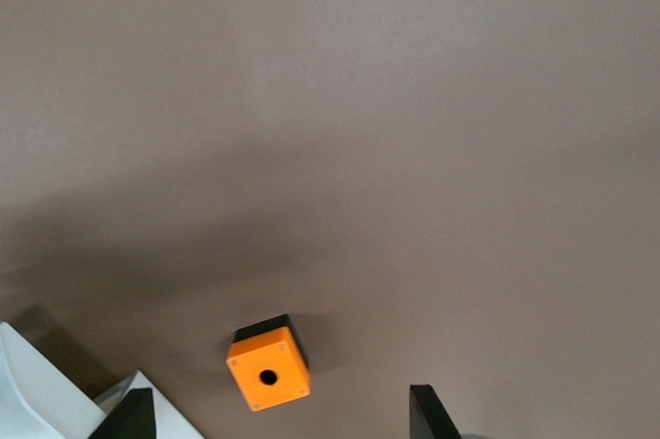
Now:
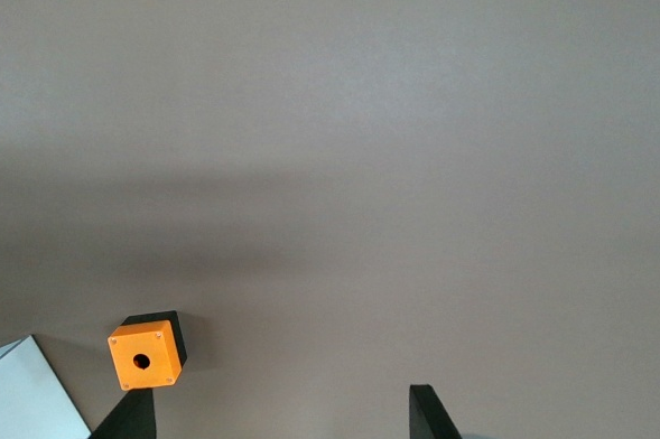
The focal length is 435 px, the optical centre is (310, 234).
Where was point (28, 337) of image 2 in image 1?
[138, 373]
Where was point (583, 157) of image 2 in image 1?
out of view
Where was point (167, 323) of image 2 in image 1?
[285, 329]
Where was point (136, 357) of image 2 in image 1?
[261, 375]
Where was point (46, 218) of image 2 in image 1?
[127, 243]
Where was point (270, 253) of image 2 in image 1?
[383, 228]
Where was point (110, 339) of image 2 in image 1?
[229, 361]
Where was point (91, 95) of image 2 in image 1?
[146, 92]
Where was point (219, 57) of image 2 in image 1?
[283, 10]
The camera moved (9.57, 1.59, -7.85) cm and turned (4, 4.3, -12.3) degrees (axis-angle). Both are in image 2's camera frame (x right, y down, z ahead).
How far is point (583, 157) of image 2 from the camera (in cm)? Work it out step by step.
In image 1: out of view, so can't triangulate
Depth ~ 55.0 cm
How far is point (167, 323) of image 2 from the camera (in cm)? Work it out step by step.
In image 1: (285, 329)
Lens distortion: small
Without the rotation = (285, 329) rotated by (-4, -4.3, 12.3) degrees = (228, 351)
Parallax in x = 228 - 167 = 61 px
Pixels from centre = 228 - 310 = -82 px
Depth = (focal length * move right - pixels from centre * move ahead) / parallax = (435 * 9.57 - (-82) * (-7.85)) / 61 = (4162.95 - 643.7) / 61 = 3519.25 / 61 = 57.7 cm
